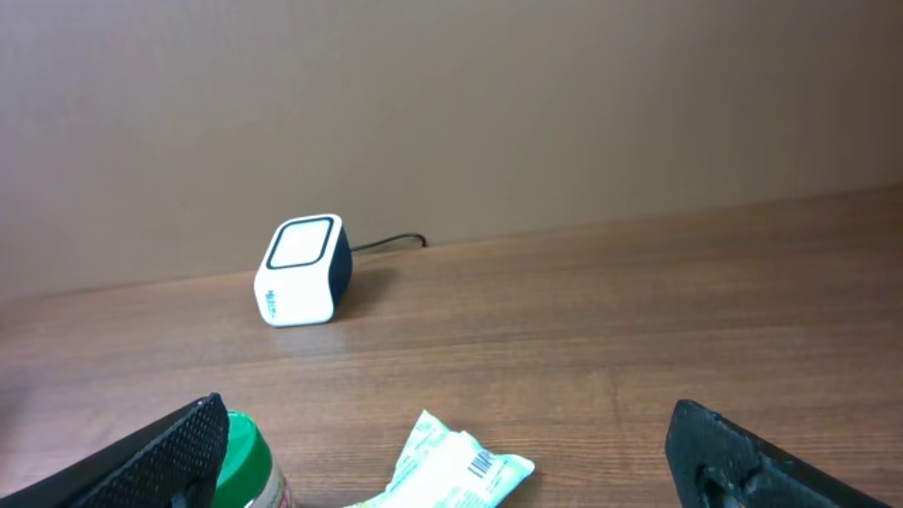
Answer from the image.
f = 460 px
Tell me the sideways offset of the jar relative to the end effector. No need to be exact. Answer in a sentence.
I need to move sideways to line up with the jar, and the move is 100 millimetres to the left.
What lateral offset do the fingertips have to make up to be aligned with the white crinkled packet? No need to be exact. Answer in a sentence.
The off-center distance of the white crinkled packet from the gripper centerline is 3 millimetres to the right.
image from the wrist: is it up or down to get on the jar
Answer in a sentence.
For the fingers to point right at the jar, the wrist-cam view says move down.
